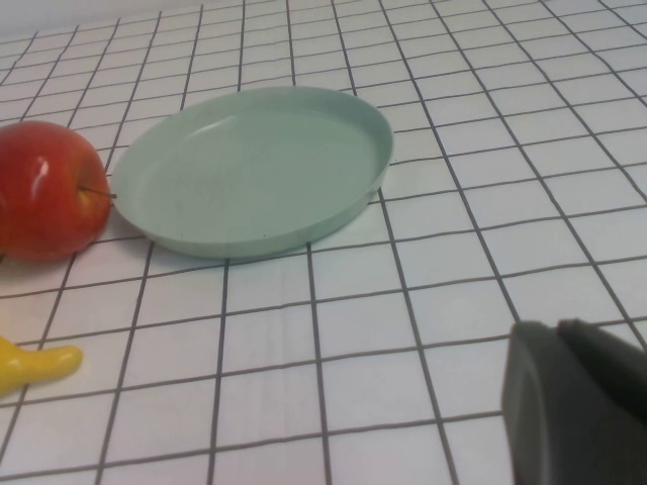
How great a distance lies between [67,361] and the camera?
31.6 centimetres

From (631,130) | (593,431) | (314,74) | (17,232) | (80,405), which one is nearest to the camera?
(593,431)

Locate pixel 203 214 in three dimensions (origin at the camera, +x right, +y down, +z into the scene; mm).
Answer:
(-77, -27, 399)

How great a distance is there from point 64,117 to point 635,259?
1.483 ft

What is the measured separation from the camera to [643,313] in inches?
11.96

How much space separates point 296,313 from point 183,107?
266mm

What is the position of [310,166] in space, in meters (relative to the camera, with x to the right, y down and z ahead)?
(-0.007, -0.062, 0.426)

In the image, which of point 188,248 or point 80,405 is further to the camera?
point 188,248

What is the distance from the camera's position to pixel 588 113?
1.438 feet

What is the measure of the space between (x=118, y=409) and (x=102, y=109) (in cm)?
32.1

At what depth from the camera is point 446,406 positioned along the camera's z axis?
0.278 meters

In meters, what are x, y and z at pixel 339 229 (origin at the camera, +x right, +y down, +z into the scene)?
(0.011, -0.016, 0.376)

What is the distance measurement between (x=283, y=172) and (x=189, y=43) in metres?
0.267

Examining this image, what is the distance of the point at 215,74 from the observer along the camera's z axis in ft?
1.830

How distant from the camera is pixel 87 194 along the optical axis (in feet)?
1.217

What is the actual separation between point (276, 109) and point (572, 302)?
0.899 feet

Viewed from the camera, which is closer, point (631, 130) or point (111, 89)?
point (631, 130)

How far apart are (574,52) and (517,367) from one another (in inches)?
18.46

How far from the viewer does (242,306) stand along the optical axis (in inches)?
13.33

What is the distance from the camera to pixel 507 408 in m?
0.118

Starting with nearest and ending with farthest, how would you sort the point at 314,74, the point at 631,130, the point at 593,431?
the point at 593,431 < the point at 631,130 < the point at 314,74

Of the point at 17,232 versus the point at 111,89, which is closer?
the point at 17,232

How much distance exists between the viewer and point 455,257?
1.140 feet
